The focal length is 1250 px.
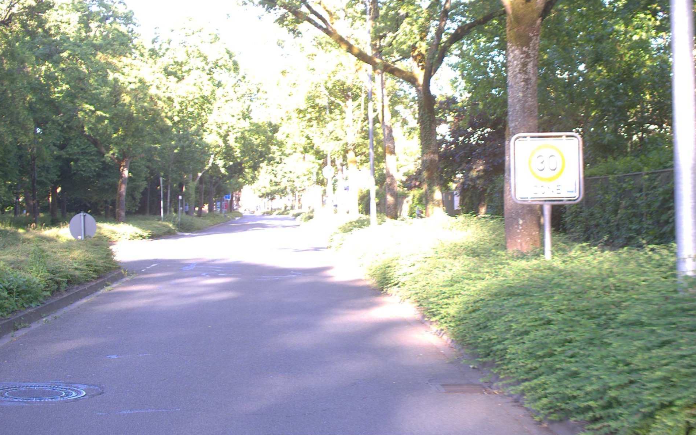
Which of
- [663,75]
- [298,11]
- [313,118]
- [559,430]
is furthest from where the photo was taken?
[313,118]

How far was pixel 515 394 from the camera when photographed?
992cm

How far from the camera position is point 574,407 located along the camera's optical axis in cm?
769

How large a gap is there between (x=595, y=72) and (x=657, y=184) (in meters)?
10.0

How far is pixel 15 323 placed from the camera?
48.1ft

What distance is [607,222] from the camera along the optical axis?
28.8 metres

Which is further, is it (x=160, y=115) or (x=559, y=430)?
(x=160, y=115)

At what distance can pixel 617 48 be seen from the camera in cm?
3468

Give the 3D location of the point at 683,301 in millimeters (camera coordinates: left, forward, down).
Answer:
(-1939, 7242, 480)

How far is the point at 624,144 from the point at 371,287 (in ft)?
33.8

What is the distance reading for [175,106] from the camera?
5933cm

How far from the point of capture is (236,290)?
22.5m

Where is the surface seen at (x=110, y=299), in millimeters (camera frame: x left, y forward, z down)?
(3890, 20508, 1331)

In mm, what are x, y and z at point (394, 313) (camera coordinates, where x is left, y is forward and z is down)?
(-665, 17824, 1364)

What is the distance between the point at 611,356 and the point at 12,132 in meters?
47.3

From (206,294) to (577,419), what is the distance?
14.5 metres

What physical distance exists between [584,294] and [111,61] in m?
52.7

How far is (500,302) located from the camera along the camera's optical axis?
37.4 ft

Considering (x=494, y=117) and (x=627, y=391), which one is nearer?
(x=627, y=391)

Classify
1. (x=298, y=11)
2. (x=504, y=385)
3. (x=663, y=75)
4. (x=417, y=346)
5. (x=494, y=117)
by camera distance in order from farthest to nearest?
(x=494, y=117), (x=663, y=75), (x=298, y=11), (x=417, y=346), (x=504, y=385)

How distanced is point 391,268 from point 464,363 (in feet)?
32.9

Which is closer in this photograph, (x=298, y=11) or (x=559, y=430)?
(x=559, y=430)

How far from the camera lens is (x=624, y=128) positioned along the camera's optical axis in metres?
32.0
